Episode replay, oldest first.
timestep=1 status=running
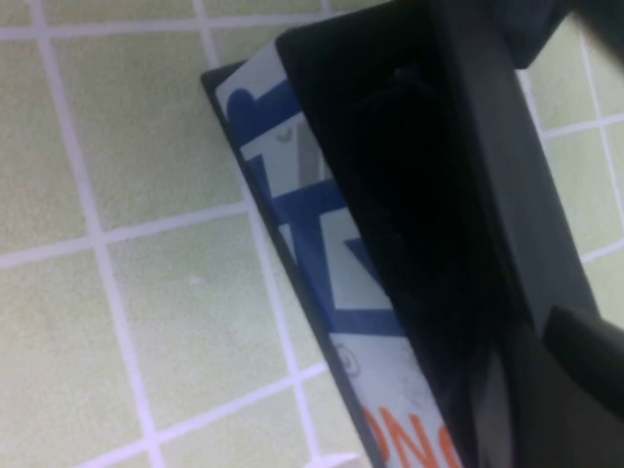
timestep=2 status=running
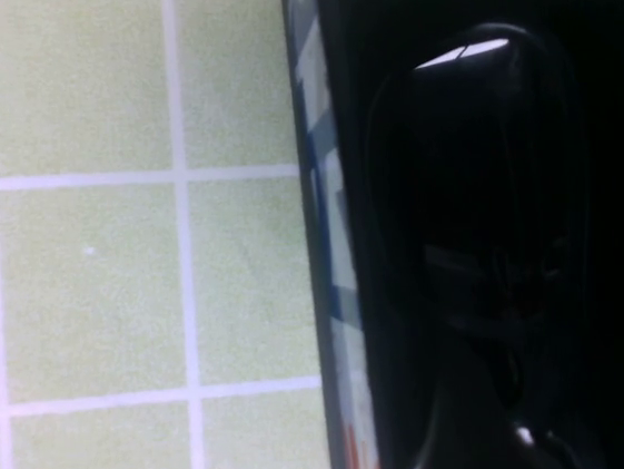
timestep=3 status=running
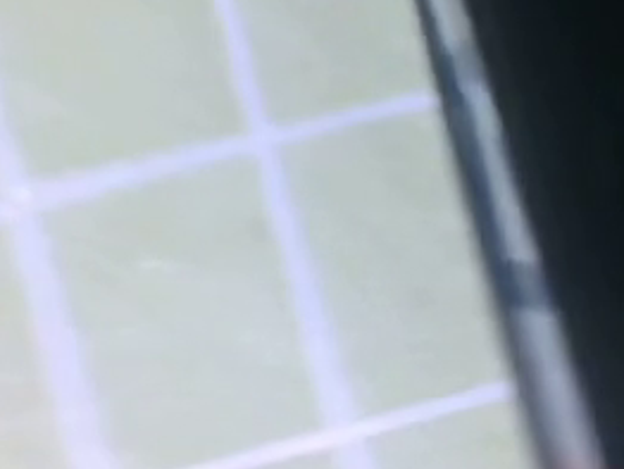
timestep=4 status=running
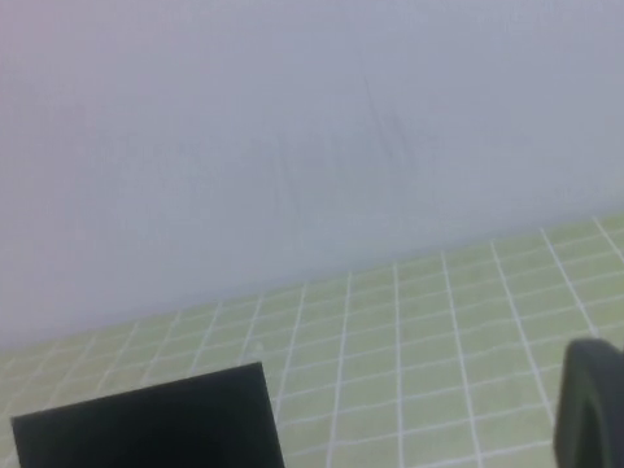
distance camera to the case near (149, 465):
48.0cm.
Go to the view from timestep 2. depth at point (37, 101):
15.3cm.
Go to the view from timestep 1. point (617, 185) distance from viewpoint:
23.5cm.
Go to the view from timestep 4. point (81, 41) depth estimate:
79.8cm.
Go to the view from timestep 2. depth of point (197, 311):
15.5cm.
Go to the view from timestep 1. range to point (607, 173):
23.3cm.
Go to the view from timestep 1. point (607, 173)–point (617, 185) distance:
0.7cm.
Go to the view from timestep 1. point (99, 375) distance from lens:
13.9cm.
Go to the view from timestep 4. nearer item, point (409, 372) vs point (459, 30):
Point (409, 372).
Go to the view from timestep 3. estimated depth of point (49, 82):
23.5cm.
